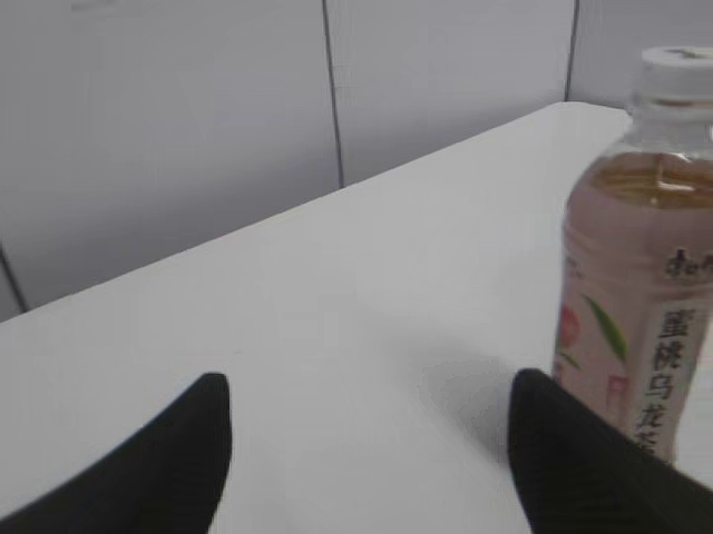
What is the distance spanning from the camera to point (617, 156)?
21.3cm

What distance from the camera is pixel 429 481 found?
28.4cm

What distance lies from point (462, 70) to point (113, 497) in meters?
0.754

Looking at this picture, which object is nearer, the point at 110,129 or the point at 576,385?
the point at 576,385

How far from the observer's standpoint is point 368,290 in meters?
0.435

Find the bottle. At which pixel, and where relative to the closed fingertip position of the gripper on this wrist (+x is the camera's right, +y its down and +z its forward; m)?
(641, 290), offset (0.104, -0.020, 0.087)

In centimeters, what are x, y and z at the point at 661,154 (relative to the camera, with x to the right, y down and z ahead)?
(11.1, -3.5, 20.2)

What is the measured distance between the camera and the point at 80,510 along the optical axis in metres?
0.070

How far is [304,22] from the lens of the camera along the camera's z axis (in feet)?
1.958

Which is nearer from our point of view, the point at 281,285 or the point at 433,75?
the point at 281,285

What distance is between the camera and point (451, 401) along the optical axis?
0.329 meters

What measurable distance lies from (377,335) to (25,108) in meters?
0.364

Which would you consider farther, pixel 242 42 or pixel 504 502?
pixel 242 42

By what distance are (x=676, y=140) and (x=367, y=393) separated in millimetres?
219

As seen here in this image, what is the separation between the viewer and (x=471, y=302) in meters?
0.410

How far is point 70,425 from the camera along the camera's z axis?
34.0cm

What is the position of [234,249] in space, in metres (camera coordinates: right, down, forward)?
(-0.115, 0.001, 0.514)

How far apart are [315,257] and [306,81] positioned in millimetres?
243
